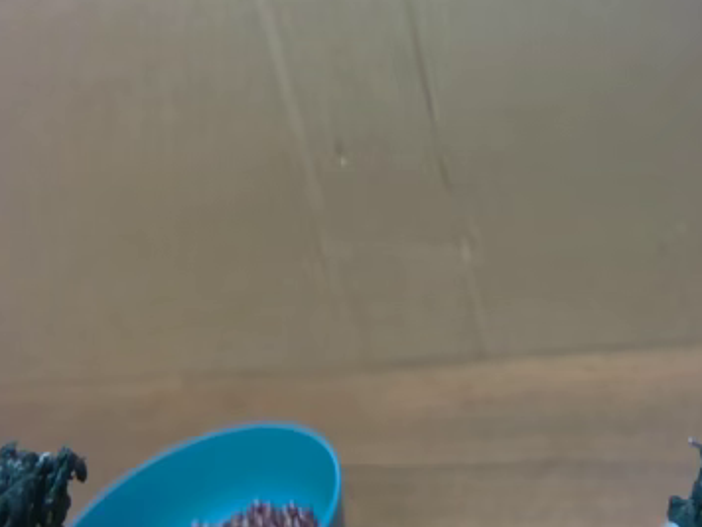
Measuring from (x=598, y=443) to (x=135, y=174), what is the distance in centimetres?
54.1

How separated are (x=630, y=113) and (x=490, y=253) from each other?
0.173 metres

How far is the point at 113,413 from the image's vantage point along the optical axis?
756 millimetres

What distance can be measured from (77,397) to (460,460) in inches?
21.40

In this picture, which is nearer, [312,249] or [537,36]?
[537,36]

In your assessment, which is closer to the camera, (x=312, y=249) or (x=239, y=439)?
(x=239, y=439)

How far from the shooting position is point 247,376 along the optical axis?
0.753 metres

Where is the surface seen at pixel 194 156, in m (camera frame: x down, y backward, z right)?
(-0.112, -0.678, -0.164)

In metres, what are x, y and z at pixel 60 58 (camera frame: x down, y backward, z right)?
(-0.221, -0.695, -0.311)

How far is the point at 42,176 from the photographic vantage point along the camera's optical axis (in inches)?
30.21

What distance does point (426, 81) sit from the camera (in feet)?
1.833

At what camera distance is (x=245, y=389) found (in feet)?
2.365

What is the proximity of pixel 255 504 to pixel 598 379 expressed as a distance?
12.06 inches

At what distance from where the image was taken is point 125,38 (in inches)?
25.85

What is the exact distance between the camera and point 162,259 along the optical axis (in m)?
0.745

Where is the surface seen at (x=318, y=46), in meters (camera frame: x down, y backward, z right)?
(-0.199, -0.584, -0.029)

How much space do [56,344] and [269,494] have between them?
21.83 inches

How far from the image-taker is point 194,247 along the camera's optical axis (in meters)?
0.722

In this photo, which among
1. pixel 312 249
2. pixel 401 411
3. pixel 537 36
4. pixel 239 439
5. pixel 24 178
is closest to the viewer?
pixel 239 439

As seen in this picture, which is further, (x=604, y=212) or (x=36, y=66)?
(x=36, y=66)

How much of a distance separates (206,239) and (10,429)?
34.9cm

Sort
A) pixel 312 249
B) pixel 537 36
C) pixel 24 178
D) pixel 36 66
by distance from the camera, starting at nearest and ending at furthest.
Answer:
pixel 537 36, pixel 312 249, pixel 36 66, pixel 24 178

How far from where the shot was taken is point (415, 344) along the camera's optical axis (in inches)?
26.05
